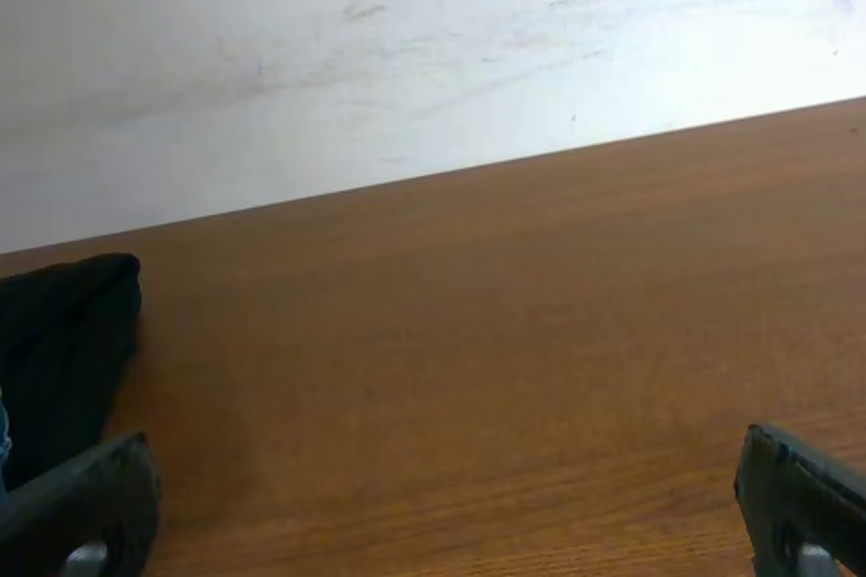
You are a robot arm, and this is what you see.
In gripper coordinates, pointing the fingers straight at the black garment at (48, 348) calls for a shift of 25cm left and 14cm down.
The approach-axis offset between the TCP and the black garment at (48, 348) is 23cm.
